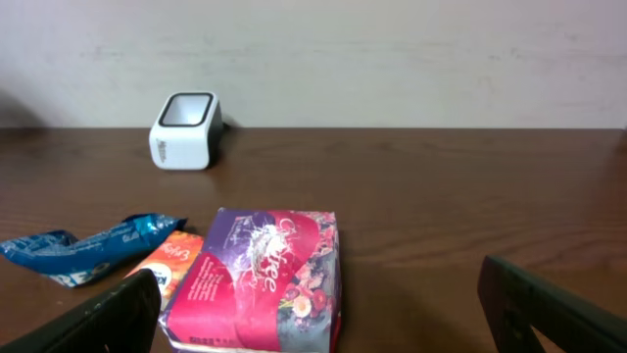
Which side of the blue wrapper do I put my fingers on to slide it closer to the gripper, right or left, in the camera view?
(A) left
(B) right
=> (A)
If the goal is to get the blue wrapper nearer the photo's vertical midline, should I tap its left or right side?
(A) right
(B) left
=> (B)
